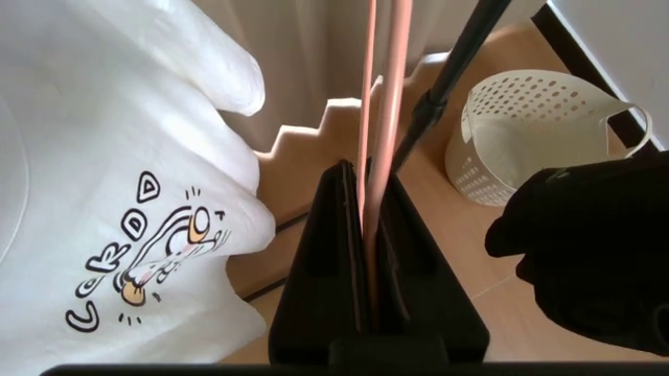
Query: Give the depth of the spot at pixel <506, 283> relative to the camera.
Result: Around 1136mm
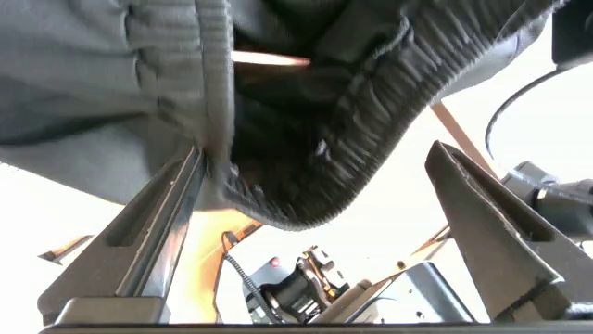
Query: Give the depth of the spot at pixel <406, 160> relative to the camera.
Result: Around 1482mm
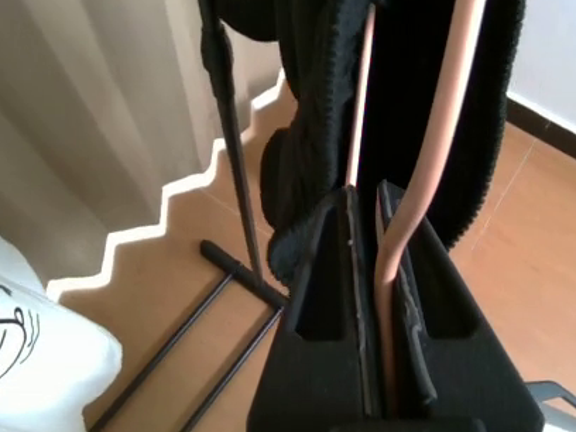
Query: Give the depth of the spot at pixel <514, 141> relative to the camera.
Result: Around 1464mm
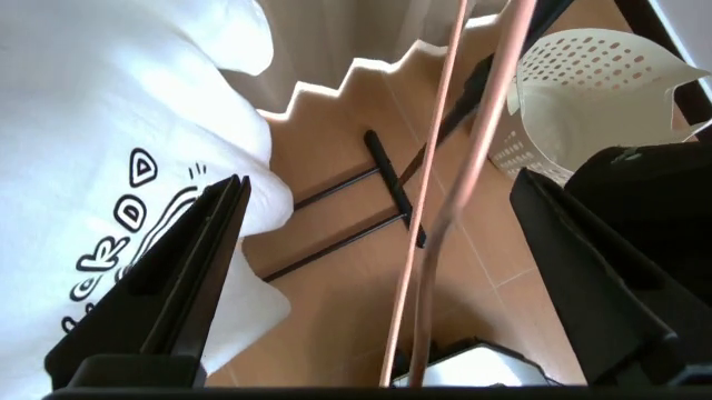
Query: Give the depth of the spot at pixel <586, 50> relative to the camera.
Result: Around 965mm
